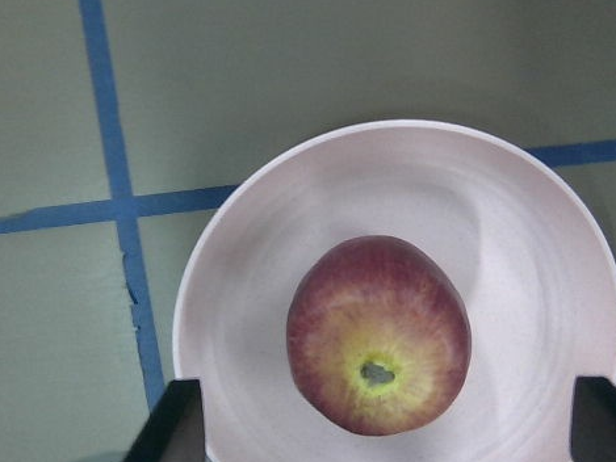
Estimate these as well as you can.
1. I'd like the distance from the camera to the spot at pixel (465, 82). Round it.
about 27 centimetres
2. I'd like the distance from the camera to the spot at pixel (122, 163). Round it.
about 28 centimetres
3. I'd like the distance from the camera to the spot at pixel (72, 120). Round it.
about 27 centimetres
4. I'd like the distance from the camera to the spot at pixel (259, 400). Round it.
about 29 centimetres
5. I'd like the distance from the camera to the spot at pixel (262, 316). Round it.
about 28 centimetres
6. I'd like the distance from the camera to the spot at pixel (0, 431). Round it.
about 31 centimetres
